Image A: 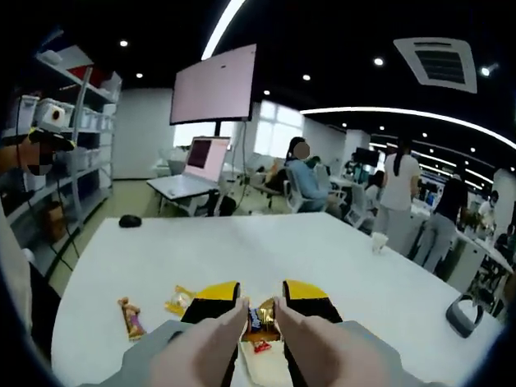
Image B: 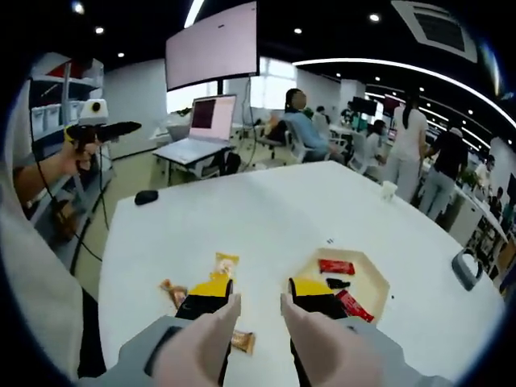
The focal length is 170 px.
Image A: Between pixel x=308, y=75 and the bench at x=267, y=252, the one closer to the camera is the bench at x=267, y=252.
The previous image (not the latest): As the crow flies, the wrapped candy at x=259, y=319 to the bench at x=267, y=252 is 0.454 meters.
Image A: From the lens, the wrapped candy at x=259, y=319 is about 0.090 meters away.
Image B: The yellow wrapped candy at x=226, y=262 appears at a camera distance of 0.328 meters.
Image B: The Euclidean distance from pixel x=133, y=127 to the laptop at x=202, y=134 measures 0.543 meters.
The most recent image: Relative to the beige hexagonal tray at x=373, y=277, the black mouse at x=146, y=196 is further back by 0.220 meters.
